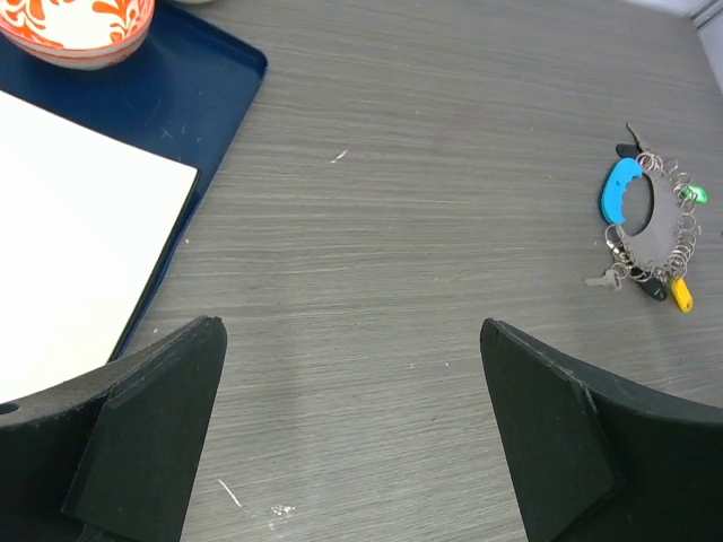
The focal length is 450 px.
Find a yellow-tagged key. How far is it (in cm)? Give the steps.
Position in the image: (681, 294)
Edges: (674, 279), (690, 311)
Apparent size = sqrt((690 - 674)^2 + (311 - 279)^2) = 36 px
True size ≈ 4.1 cm
Depth = focal length * true size / apparent size = 450 * 4.1 / 36 = 51.2 cm
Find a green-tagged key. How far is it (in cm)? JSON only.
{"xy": [702, 198], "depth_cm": 59.0}
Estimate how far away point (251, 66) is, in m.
0.41
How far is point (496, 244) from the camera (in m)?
0.45
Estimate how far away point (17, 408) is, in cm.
7.3
